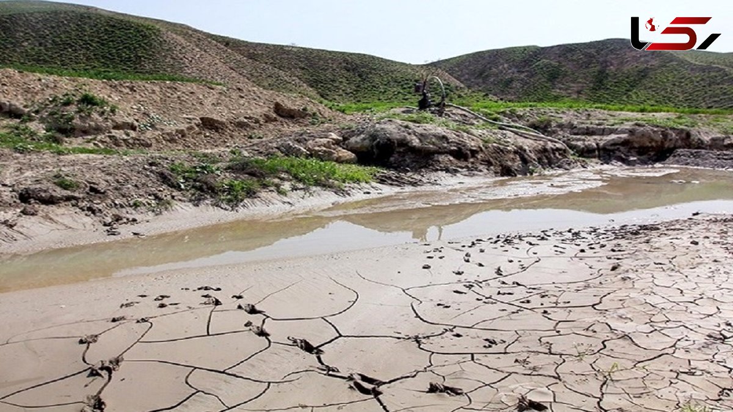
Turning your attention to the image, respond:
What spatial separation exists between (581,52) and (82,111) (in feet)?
165

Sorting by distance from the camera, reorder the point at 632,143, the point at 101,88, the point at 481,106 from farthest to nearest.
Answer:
the point at 481,106 → the point at 632,143 → the point at 101,88

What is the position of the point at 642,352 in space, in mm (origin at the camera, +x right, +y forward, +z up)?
(2061, 4375, -1091)

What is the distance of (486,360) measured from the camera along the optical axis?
14.2 ft

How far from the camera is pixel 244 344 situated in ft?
15.2

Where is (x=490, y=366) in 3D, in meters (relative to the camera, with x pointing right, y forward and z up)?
(0.89, 4.23, -1.16)

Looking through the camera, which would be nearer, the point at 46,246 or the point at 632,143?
the point at 46,246

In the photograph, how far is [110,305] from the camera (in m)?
5.51

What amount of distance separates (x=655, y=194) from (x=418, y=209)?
24.1 feet

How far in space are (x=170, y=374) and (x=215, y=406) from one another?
1.91 ft

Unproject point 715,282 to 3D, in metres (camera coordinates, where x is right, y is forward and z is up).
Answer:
(3.52, 5.91, -0.77)

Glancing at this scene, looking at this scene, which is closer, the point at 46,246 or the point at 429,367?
the point at 429,367

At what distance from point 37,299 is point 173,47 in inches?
1166

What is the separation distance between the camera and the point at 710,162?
21672 millimetres

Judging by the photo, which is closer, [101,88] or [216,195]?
[216,195]

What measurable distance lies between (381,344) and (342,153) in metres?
10.8

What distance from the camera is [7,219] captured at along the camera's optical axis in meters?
8.27

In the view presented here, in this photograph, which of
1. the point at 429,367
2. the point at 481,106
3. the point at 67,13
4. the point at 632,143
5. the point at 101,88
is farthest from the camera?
the point at 67,13

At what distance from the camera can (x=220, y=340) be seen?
470 cm

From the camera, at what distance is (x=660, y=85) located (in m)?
44.5

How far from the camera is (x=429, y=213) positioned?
11750 mm

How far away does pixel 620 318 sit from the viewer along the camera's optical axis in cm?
504

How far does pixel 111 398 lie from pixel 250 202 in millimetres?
7361
